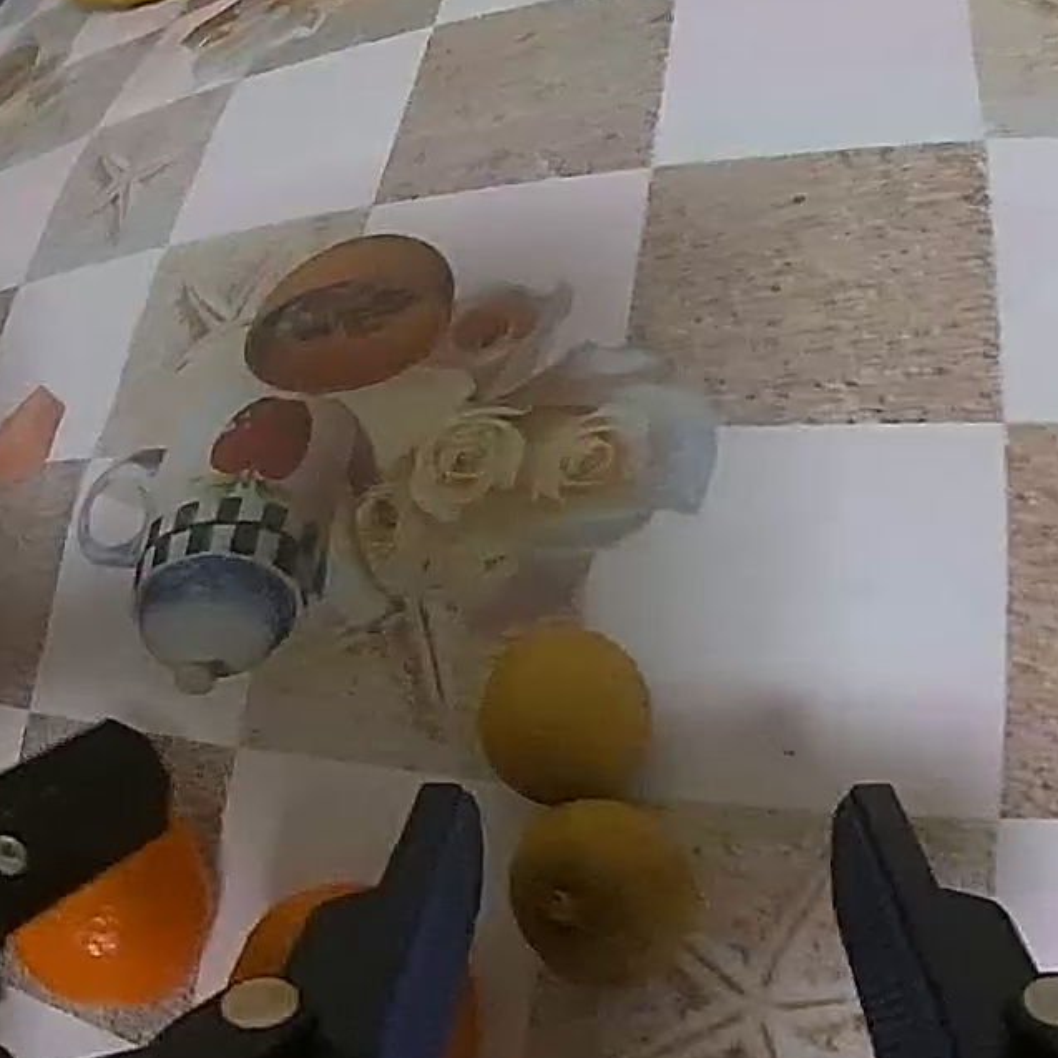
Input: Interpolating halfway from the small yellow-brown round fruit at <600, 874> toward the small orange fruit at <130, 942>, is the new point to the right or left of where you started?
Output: left
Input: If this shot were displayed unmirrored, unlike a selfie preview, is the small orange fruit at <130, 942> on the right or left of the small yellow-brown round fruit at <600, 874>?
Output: left
